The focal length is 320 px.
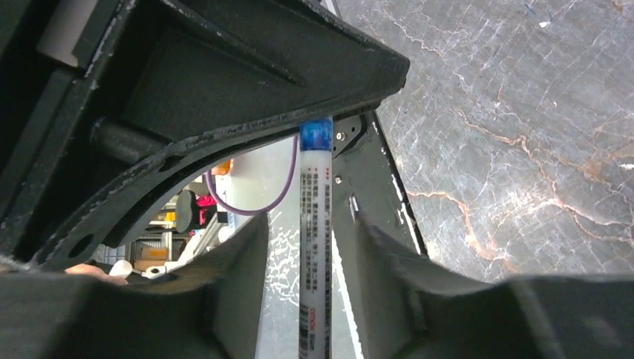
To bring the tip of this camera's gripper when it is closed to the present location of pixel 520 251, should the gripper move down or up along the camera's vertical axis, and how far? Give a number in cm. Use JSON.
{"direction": "down", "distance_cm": 3.2}

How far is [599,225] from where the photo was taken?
0.186m

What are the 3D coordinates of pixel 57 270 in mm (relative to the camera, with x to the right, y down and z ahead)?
(-67, 24, 84)

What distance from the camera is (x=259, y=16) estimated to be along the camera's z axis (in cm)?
9.9

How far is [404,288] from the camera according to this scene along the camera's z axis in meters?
0.062

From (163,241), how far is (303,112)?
3777 mm

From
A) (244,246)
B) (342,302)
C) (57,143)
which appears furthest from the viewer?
(342,302)

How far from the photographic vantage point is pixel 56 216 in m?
0.083

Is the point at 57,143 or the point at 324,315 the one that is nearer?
the point at 57,143

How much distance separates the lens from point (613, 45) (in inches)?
7.45

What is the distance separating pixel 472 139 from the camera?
260 mm

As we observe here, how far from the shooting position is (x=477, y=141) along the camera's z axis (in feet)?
0.838

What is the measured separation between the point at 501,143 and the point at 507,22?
9.4 cm

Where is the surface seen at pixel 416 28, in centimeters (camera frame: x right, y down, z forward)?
(10.1, -15.2, 32.1)

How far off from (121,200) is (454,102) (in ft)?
0.871

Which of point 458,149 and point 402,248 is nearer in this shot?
point 402,248

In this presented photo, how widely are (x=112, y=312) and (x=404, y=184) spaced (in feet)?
0.989

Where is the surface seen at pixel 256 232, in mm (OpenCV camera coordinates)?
(-20, 18, 111)

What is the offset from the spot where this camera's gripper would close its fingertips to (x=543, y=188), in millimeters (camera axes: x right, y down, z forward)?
(153, -11, 63)

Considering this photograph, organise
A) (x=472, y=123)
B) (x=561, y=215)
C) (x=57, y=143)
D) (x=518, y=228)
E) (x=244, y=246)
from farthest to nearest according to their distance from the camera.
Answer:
1. (x=472, y=123)
2. (x=518, y=228)
3. (x=561, y=215)
4. (x=244, y=246)
5. (x=57, y=143)

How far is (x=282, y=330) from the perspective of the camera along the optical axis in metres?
0.489

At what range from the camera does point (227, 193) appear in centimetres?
78.9

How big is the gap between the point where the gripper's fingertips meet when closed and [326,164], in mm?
48

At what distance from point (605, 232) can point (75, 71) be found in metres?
0.255

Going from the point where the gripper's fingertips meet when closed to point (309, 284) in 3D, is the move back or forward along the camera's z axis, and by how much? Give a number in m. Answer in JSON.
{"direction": "back", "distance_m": 0.045}

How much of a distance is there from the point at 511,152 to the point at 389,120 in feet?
0.442

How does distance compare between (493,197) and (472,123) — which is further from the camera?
(472,123)
